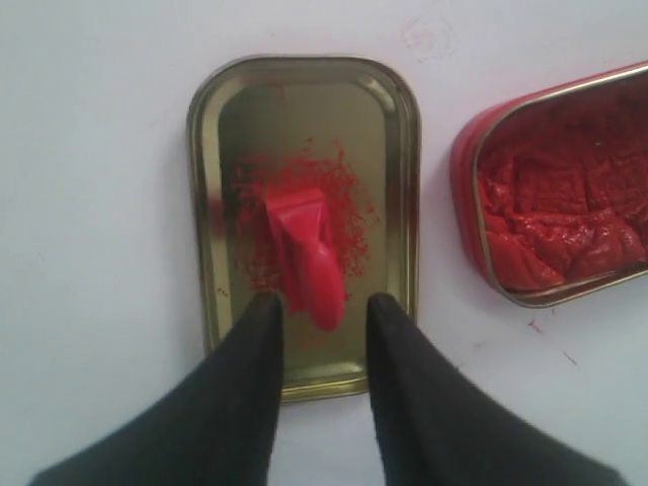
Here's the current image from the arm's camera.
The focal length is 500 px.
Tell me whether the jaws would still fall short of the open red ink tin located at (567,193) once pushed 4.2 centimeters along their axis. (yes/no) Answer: yes
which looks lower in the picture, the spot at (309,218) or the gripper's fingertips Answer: the gripper's fingertips
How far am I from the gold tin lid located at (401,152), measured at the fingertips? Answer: about 10.6 centimeters
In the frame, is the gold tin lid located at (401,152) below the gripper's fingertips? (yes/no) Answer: no
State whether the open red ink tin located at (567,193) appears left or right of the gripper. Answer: right
